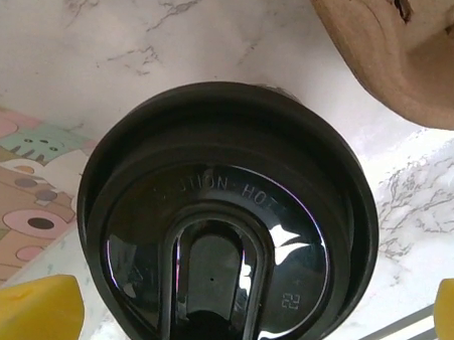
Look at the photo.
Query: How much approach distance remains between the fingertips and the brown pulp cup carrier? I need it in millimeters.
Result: 96
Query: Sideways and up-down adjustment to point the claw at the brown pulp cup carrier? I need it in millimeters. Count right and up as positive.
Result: +73, +56
